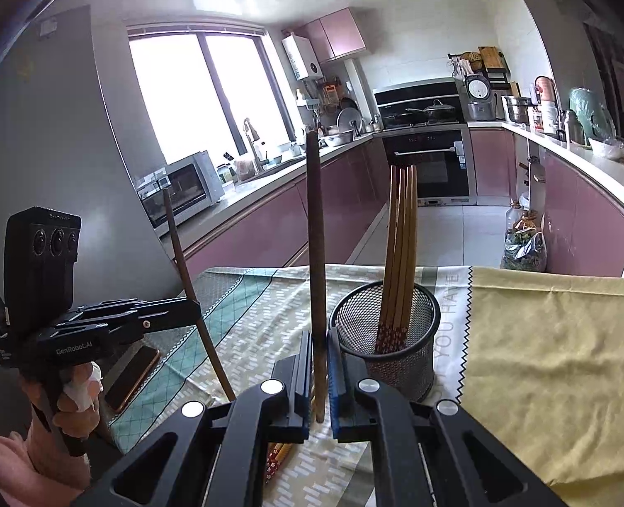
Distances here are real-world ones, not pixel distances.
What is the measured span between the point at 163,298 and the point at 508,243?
1492 mm

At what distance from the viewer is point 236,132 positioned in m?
1.761

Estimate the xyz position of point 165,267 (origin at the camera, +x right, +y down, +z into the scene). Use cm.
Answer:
(-39.7, 3.1, 61.0)

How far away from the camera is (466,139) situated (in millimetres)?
1753

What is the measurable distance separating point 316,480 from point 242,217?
0.909 metres

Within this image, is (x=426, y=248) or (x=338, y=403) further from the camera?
(x=426, y=248)

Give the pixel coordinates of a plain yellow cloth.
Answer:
(556, 353)

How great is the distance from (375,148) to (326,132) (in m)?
0.512

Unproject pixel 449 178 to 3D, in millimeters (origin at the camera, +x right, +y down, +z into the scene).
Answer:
(1260, -717, 2049)

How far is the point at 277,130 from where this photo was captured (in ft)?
7.291

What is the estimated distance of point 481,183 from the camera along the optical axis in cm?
189.1

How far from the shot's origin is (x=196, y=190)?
38.05 inches

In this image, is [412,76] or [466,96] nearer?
[466,96]

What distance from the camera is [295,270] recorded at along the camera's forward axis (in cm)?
47.2

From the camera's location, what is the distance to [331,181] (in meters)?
1.575

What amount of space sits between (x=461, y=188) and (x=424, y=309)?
2342 millimetres

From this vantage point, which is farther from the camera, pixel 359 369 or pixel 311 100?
pixel 311 100

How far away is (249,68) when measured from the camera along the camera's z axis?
1.851 meters
